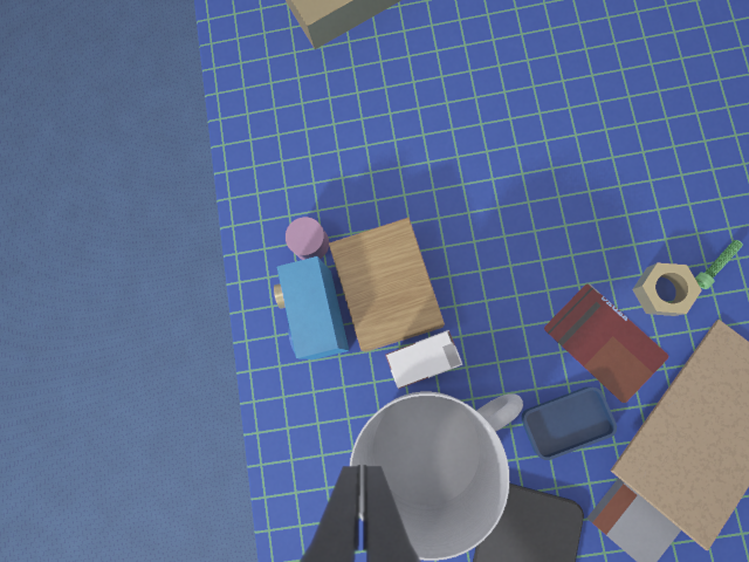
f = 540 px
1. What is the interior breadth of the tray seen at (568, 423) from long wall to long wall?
around 36 millimetres
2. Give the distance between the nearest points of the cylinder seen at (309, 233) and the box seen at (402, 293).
around 8 millimetres
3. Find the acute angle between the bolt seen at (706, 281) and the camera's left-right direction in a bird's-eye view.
around 46°
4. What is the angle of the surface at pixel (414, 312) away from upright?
around 90°
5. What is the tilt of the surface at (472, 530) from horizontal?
around 89°
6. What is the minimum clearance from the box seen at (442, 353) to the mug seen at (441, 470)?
around 6 millimetres
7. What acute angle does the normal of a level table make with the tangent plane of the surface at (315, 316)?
around 90°
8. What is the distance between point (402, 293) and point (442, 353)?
around 79 millimetres
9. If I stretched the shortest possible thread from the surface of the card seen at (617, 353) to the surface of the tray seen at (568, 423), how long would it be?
around 7 millimetres
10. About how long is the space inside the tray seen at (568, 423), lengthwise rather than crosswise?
around 61 millimetres
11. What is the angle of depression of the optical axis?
around 80°
